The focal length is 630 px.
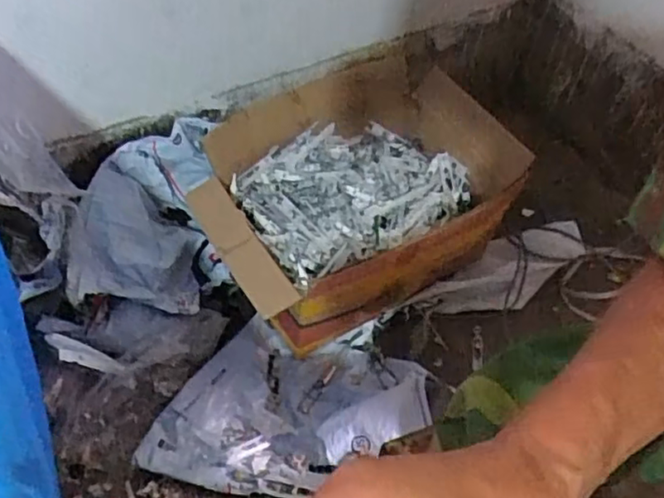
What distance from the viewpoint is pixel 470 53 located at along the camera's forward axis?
1305mm

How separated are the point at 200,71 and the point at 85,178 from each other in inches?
15.74

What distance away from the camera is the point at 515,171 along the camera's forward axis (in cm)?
114.2

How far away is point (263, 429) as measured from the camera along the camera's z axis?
3.245ft

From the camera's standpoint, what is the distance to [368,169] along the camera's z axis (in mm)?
1105

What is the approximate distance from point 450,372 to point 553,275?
26.6cm

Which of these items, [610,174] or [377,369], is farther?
[610,174]

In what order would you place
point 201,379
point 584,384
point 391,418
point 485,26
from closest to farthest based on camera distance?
point 584,384 < point 391,418 < point 201,379 < point 485,26

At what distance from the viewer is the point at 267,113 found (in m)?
1.084

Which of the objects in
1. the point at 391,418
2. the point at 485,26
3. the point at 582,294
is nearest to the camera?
the point at 391,418

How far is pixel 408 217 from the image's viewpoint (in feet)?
3.396

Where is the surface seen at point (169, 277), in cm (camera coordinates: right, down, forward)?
(-26.3, 4.6, 102.0)

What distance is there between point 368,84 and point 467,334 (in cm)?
47.1

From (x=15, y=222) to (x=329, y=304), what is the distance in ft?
1.465

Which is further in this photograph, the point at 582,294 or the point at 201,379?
the point at 582,294

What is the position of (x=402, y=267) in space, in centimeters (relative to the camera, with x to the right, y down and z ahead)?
(10.9, 2.9, 96.7)

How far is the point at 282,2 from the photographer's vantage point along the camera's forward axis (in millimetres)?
1114

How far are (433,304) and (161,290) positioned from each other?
470 millimetres

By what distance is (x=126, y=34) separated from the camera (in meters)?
1.092

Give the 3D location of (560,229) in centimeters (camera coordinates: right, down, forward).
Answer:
(42.4, -3.6, 116.9)

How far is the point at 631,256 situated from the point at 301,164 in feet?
2.105

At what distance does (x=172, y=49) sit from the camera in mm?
1165
